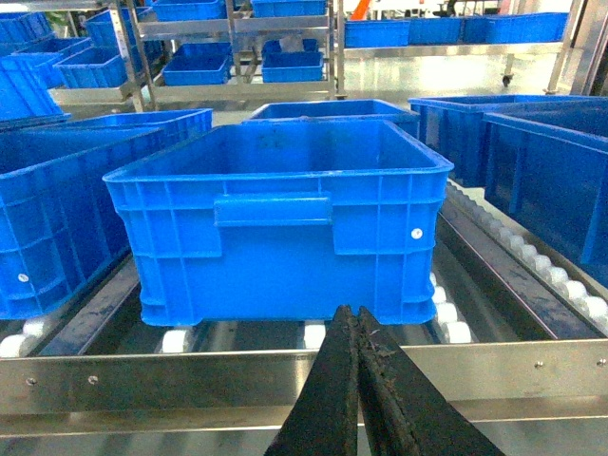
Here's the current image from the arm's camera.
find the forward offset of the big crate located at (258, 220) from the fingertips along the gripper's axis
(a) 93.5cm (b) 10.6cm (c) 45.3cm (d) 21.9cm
d
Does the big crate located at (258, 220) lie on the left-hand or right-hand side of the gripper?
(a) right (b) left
b
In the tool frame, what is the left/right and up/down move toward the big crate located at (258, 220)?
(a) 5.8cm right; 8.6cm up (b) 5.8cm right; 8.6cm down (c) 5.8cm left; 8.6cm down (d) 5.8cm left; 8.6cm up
c
